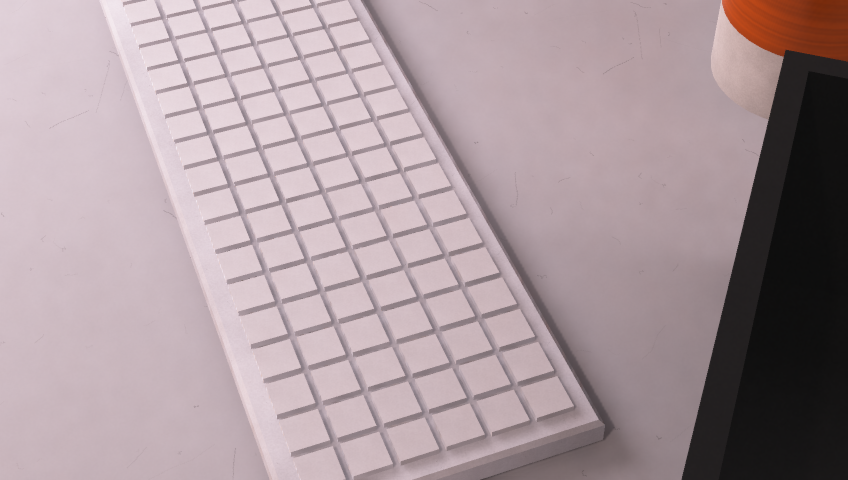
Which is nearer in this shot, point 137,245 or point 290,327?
point 290,327

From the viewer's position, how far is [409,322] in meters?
0.579

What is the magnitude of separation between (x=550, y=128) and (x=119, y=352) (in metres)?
0.237

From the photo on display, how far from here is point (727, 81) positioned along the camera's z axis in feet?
2.285

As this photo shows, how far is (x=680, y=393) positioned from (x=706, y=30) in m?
0.243

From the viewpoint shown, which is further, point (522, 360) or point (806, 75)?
point (522, 360)

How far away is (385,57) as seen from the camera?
27.64 inches

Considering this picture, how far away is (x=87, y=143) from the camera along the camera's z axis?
68.0 cm

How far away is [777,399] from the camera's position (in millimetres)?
567

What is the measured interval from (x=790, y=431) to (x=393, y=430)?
159 mm

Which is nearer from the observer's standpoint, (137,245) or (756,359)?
(756,359)

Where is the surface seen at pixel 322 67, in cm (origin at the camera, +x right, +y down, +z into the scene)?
(-5.1, -8.6, 69.2)

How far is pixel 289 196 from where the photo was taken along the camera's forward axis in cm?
63.0

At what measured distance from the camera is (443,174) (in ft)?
2.097

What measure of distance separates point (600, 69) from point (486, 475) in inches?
10.18

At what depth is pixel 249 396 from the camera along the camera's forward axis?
55.7 cm

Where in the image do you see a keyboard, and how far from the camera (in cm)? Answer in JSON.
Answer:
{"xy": [342, 248], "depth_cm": 60.8}

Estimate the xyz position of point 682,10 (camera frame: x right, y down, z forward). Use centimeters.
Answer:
(13.9, -12.4, 74.9)
